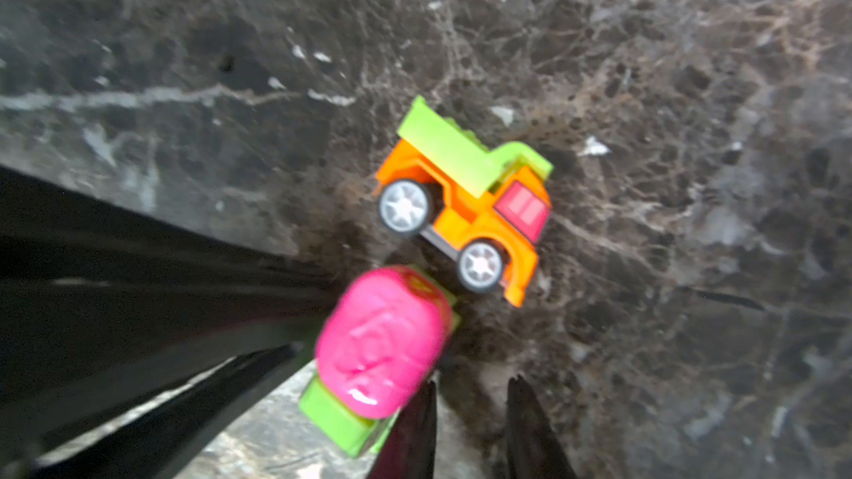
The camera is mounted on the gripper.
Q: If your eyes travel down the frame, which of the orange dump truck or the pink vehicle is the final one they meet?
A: the pink vehicle
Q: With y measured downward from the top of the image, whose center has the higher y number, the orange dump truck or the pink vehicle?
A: the pink vehicle
